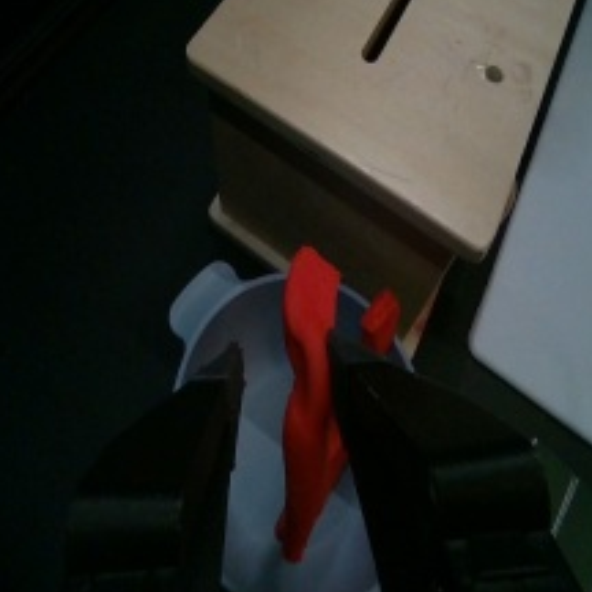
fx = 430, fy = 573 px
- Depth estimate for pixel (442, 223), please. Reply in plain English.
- Relative to the camera, pixel (442, 223) sits at a depth of 202 mm.
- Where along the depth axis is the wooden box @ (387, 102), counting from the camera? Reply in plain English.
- The wooden box @ (387, 102) appears at a camera distance of 222 mm.
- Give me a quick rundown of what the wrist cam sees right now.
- The gripper's black fingers are around a twisted piece of red fabric-like material, over a pale rounded container with a handle. A light wooden box with a slot in its top sits behind it, and part of a flat white item shows at the right. The lighting is dim.
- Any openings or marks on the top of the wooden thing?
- A long slot and a small round hole
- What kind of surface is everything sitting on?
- A dark surface, with a bit of green showing at the lower right.
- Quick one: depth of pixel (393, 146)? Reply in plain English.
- Seen from the camera, pixel (393, 146) lies at a depth of 213 mm.
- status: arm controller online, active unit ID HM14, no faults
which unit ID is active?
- HM14
